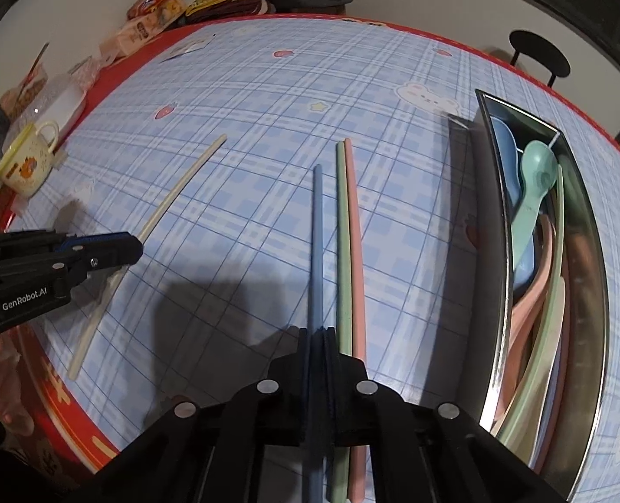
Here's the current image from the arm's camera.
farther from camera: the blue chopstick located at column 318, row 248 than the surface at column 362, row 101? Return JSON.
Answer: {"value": false}
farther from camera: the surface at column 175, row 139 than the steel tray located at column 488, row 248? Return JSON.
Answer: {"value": true}
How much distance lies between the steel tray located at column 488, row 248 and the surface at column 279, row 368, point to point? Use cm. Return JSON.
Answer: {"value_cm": 12.1}
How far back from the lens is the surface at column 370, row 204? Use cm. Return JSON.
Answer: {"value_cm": 16.1}
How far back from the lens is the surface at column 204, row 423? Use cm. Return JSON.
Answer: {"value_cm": 6.4}
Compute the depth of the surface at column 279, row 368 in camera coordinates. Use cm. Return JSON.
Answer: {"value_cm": 8.7}
